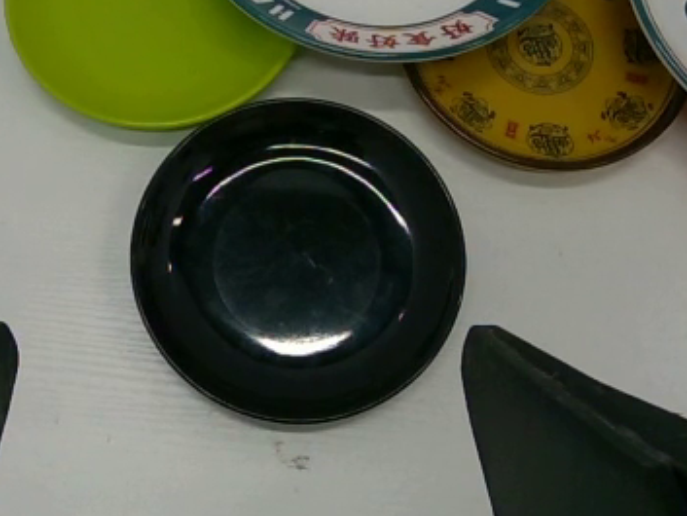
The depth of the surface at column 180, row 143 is 346 millimeters.
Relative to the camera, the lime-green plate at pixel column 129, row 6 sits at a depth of 376 millimeters.
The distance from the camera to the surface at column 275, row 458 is 335 millimeters.
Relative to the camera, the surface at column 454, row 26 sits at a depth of 357 millimeters.
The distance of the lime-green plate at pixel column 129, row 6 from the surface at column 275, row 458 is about 234 millimeters.
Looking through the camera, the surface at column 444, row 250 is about 351 millimeters away.
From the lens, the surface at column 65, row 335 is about 338 millimeters away.
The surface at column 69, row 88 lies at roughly 355 millimeters from the camera.
